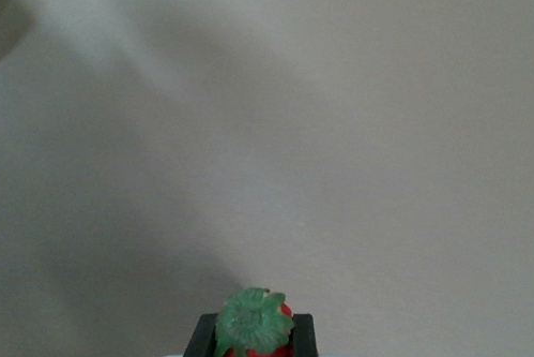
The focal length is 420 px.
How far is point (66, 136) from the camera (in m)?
0.25
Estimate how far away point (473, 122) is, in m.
0.25
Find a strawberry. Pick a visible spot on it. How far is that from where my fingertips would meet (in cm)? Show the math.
Where the fingertips would meet: at (256, 339), depth ≈ 16.4 cm
Strawberry: at (254, 350), depth ≈ 13.6 cm
Ahead = object depth - fingertip depth = 13.6 - 16.4 = -2.8 cm
Right of the fingertips ≈ 0.1 cm
Down from the fingertips ≈ -0.7 cm
Distance = √(ahead² + right² + down²) = √((-2.8)² + 0.1² + (-0.7)²) = 2.9 cm
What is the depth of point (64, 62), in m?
0.27
